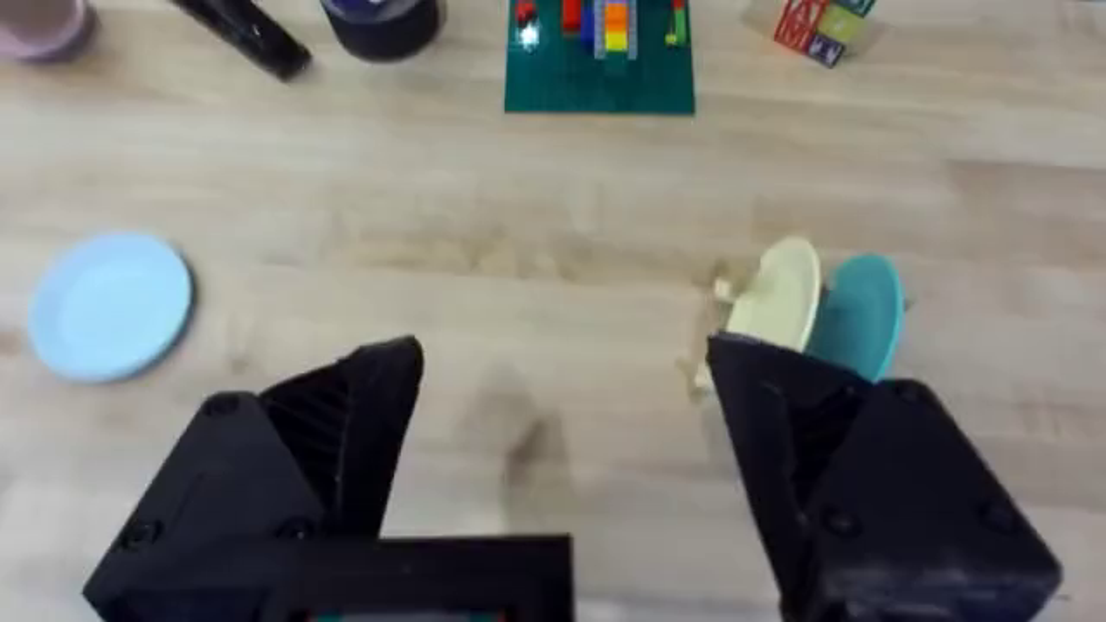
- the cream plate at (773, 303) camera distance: 40.9 centimetres.
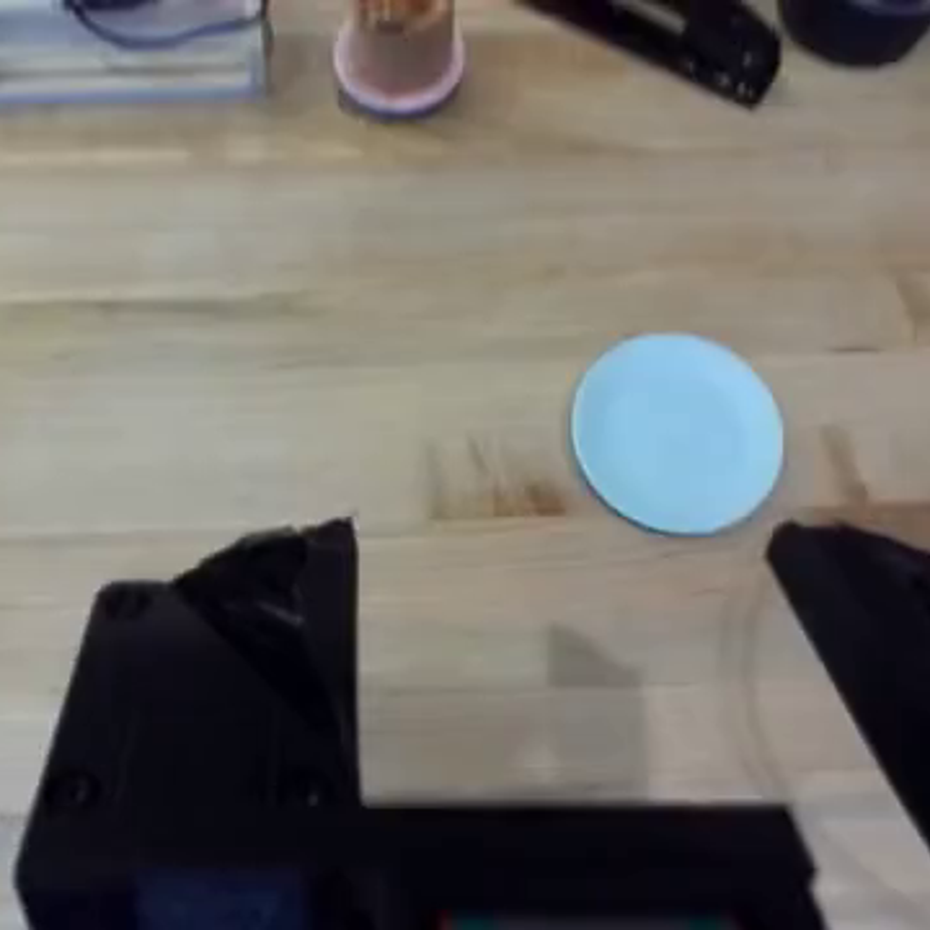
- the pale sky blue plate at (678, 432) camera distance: 51.5 centimetres.
